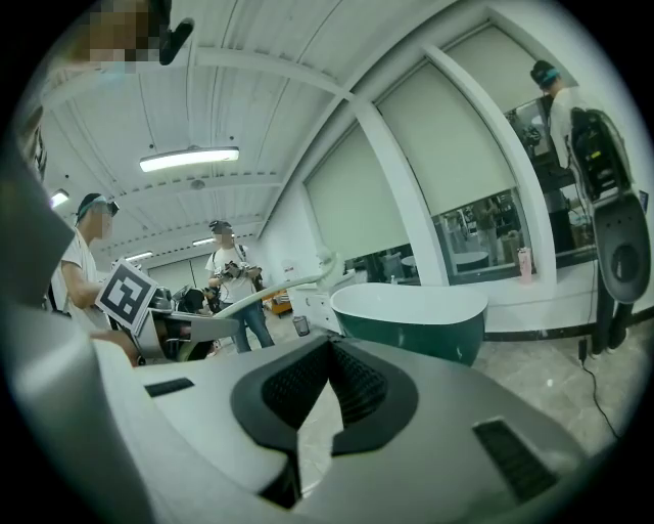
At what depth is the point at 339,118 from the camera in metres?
1.469

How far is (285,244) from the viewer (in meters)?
3.651

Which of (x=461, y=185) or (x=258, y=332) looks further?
(x=258, y=332)

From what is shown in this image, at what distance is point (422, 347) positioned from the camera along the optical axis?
2.528ft

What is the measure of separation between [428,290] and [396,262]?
2.366 feet

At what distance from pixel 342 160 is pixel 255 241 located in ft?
14.375

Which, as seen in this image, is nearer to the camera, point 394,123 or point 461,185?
point 461,185

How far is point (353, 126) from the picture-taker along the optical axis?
1.555 m

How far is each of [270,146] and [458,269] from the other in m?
2.859

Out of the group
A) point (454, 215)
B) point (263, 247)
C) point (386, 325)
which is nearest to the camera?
point (386, 325)

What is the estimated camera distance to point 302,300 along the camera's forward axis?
237.3cm

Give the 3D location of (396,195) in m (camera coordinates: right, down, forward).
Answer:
(0.637, -0.588, 1.289)

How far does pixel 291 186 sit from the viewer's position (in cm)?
278.4

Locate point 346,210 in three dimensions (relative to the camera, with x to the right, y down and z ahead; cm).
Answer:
(26.3, -67.8, 203.8)

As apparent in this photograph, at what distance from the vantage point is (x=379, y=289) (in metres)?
1.582

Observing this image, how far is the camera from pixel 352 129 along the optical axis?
1582mm

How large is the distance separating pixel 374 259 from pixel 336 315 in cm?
113.4

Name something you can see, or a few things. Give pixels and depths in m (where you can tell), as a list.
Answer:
- bathtub (419,317): 1.199 m
- brush (271,291)
